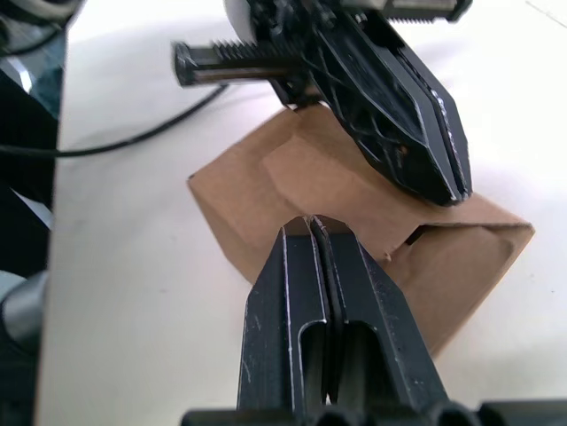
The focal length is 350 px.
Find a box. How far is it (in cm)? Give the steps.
Location: (298, 168)
Opposite edges: (221, 156), (479, 304)
Size in pixels = √((479 - 221)² + (304 - 156)²) = 297 px
Physical size ≈ 10.0 cm
Depth = focal length × physical size / size in pixels = 350 × 10.0 / 297 = 11.8 cm
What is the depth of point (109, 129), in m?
0.252
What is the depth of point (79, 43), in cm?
32.6
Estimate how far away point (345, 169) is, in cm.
12.0
